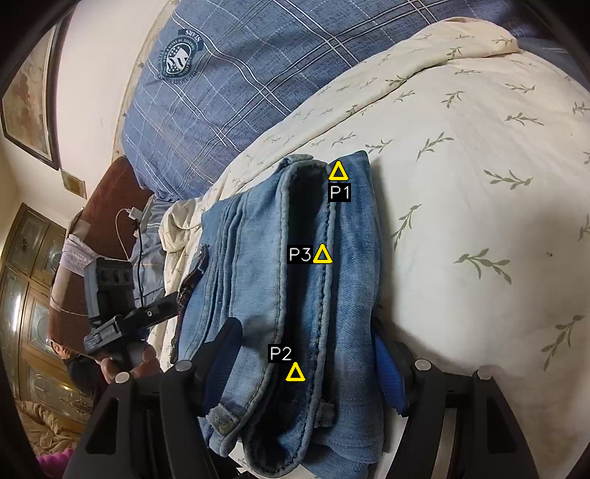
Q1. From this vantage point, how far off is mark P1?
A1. Roughly 13.1 cm

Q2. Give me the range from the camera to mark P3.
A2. Roughly 11.5 cm

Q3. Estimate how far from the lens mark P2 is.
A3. Roughly 10.2 cm

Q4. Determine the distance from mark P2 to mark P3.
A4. Roughly 6.1 cm

